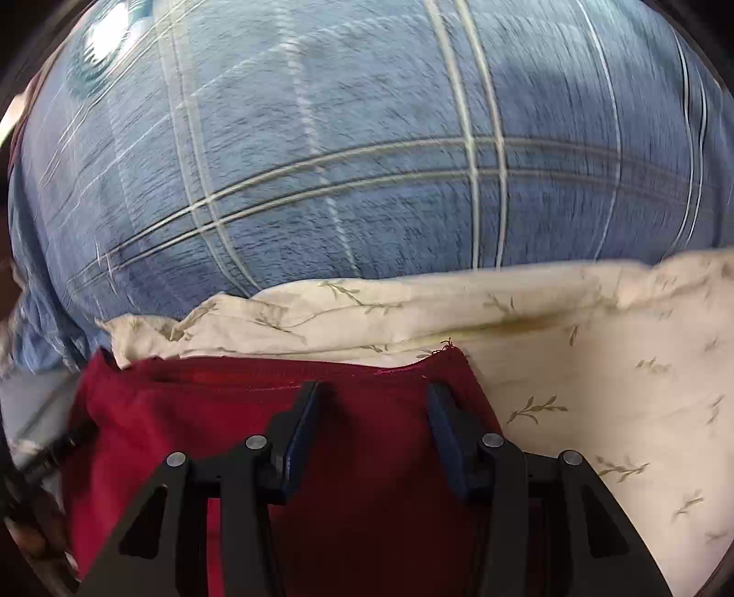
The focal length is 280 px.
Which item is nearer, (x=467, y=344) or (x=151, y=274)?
(x=467, y=344)

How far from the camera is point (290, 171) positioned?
126 millimetres

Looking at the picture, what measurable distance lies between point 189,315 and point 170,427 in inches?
4.42

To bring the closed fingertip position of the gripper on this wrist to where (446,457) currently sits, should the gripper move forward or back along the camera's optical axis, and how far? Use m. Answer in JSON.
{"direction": "back", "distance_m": 0.046}

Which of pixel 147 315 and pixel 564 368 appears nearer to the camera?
pixel 564 368

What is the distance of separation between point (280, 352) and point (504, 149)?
0.522 feet

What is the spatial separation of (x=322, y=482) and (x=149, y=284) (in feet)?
0.683

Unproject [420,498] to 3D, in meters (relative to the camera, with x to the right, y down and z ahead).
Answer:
(0.017, 0.066, 0.084)

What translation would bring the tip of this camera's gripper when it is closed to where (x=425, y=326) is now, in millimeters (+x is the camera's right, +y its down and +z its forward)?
(26, -29, 11)

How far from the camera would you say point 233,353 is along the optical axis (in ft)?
0.518

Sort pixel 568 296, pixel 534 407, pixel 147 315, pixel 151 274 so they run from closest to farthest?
pixel 534 407
pixel 568 296
pixel 151 274
pixel 147 315

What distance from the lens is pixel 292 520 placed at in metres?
0.080

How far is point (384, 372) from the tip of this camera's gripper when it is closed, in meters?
0.009

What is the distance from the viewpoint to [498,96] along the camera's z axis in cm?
9.0

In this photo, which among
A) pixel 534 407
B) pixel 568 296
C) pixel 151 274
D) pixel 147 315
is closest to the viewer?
pixel 534 407

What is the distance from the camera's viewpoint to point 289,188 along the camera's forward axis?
13.1 cm

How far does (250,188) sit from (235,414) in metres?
0.116

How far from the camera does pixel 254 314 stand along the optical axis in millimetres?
169

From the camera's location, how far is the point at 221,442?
0.105 meters

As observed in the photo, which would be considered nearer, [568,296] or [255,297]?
[568,296]

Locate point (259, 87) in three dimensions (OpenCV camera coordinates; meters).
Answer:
(-0.057, -0.114, 0.101)

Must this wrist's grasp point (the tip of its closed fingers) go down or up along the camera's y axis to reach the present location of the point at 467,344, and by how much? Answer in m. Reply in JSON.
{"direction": "up", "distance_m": 0.021}

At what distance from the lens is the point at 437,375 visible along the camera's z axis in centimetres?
12.0

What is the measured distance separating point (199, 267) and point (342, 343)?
114 mm

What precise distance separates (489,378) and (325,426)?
0.241ft

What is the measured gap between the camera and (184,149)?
0.121 m

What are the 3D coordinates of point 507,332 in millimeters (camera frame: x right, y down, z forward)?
(66, 10, 126)
